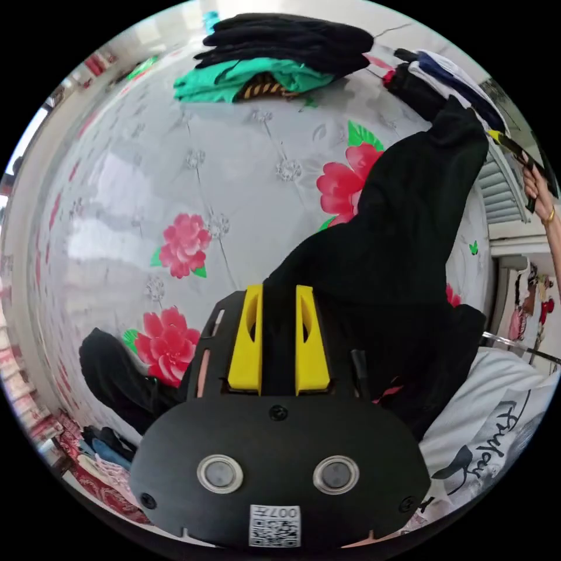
> Quick one: depth of the point at (235,284)?
1) 85 mm
2) 168 mm
2) 168 mm
> The point at (173,265) nearer to the lens than the point at (314,388)?
1) No
2) Yes
1) No
> Could you estimate how far the point at (284,154) is from the camera?
1) 308 mm
2) 161 mm
3) 84 mm
2) 161 mm
> Give me the range from the camera to the point at (206,221).
1) 72 mm
2) 109 mm
3) 164 mm
3) 164 mm
> What depth does the camera see the point at (155,274) at?
1) 38 mm
2) 167 mm
3) 62 mm
4) 102 mm
2) 167 mm
